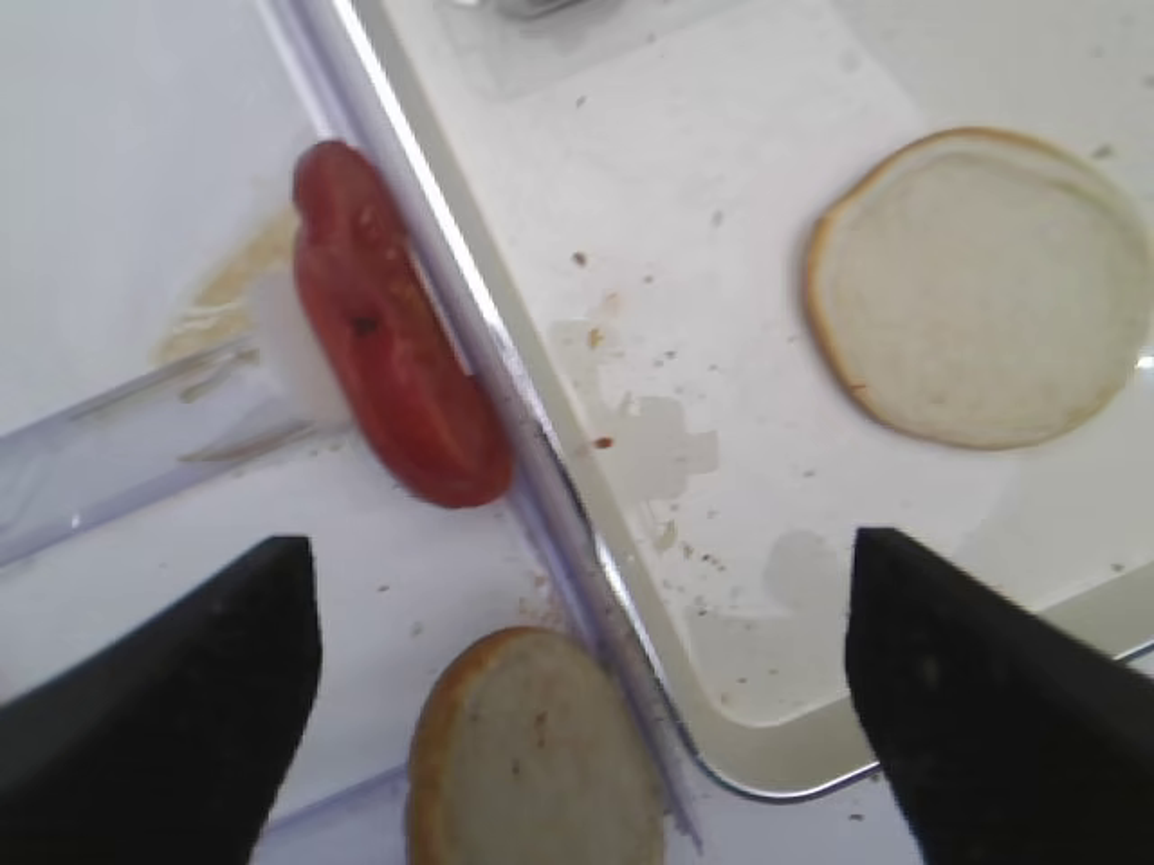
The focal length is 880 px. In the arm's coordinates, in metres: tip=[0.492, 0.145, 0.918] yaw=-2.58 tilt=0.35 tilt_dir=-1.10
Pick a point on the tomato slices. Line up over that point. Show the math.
Tomato slices: pixel (393, 354)
Spot straight below the gripper: (562, 478)
Error right in the image: about -0.038 m
Error up in the image: about 0.035 m
Image right, in the arm's axes = (cos(yaw), sin(yaw)) = (cos(-2.58), sin(-2.58)) = (-0.846, -0.533)
Image up, in the arm's axes = (-sin(yaw), cos(yaw)) = (0.533, -0.846)
Move = error right * image right + error up * image up = -0.038 * (-0.846, -0.533) + 0.035 * (0.533, -0.846) = (0.051, -0.009) m
Target = tip + move = (0.492, 0.145) + (0.051, -0.009) = (0.543, 0.136) m
Length of the move = sqrt(0.051^2 + (-0.009)^2) = 0.052 m
Lined up to begin with (within 0.02 m)? 0.052 >= 0.02, so no
